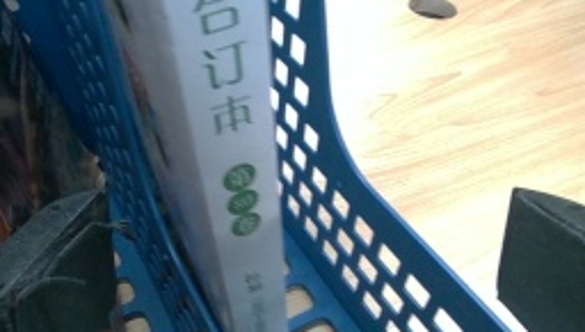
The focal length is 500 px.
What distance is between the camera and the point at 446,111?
40.1 cm

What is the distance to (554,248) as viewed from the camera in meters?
0.084

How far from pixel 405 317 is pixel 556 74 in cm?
33.5

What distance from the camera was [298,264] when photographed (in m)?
0.276

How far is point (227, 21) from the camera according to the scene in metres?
0.076

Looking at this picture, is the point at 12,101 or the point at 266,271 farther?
the point at 12,101

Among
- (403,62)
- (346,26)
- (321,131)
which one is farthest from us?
(346,26)

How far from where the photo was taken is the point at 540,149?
37.5 cm

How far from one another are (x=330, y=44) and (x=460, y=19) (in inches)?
5.87

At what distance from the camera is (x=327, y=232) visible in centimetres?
24.8

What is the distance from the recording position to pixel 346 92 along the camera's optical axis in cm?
40.8

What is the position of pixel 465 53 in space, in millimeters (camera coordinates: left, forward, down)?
(-156, 467, -101)

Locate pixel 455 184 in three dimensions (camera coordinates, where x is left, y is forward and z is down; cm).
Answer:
(-10.9, 34.1, 1.3)

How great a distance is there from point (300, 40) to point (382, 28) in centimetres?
28.4

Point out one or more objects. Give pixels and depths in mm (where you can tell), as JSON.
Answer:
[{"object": "table", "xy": [549, 85], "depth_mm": 439}, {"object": "rack", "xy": [387, 266]}]

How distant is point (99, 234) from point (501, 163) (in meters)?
0.330

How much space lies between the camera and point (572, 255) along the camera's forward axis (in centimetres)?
8.0

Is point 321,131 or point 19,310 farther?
point 321,131
